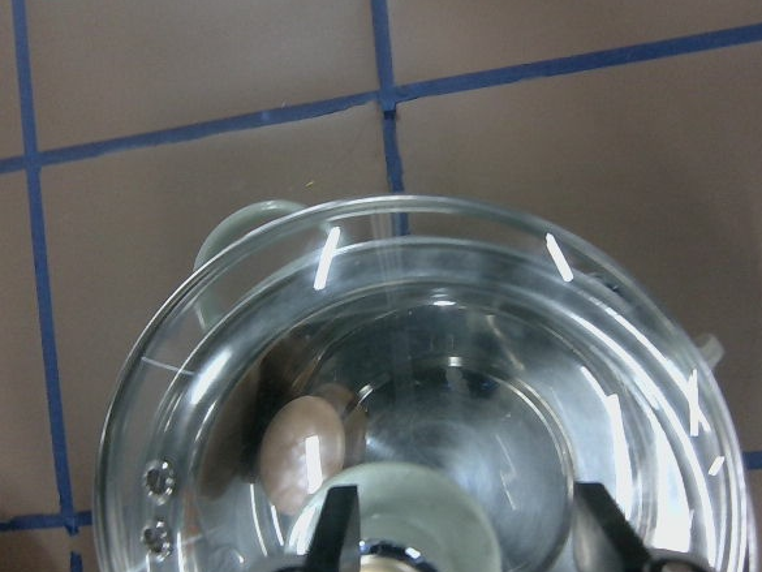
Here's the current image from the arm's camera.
**Question:** How far are the gripper fingertips from the egg at (302,446), in millimeters? Number only.
**Answer:** 154

